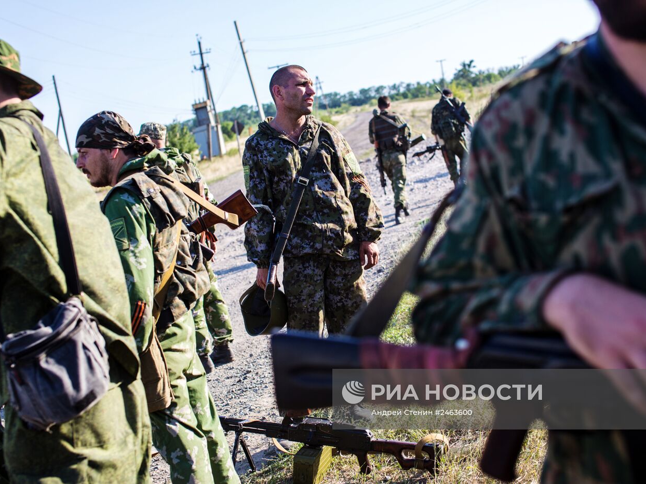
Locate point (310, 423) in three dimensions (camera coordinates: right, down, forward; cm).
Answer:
(-8, 110, 374)

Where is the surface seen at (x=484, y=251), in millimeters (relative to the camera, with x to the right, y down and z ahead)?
(308, 19, 1175)

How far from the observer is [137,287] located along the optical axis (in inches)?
110

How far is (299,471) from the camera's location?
3.57 metres

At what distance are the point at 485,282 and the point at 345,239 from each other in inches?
120

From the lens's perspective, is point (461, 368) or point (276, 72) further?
point (276, 72)

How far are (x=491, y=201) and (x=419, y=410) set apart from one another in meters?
3.01

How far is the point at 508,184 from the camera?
115cm

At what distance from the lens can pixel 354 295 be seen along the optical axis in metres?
4.36

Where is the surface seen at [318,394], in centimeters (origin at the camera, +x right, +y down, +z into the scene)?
(-1, 31, 127)

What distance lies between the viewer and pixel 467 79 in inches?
2881

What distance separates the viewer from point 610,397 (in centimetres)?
104

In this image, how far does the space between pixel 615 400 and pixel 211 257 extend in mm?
3901

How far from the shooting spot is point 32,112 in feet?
7.98

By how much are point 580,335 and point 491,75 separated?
268 feet

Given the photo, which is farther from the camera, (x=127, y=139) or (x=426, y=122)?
(x=426, y=122)

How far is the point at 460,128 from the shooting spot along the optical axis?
40.7 ft

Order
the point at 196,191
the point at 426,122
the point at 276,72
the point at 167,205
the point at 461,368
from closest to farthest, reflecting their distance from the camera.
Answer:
the point at 461,368
the point at 167,205
the point at 276,72
the point at 196,191
the point at 426,122

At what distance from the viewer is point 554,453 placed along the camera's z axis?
122 cm

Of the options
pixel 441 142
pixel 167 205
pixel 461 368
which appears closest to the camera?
pixel 461 368

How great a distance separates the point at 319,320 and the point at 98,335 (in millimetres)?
2234

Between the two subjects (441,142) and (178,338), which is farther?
(441,142)

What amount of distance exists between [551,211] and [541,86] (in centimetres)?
25
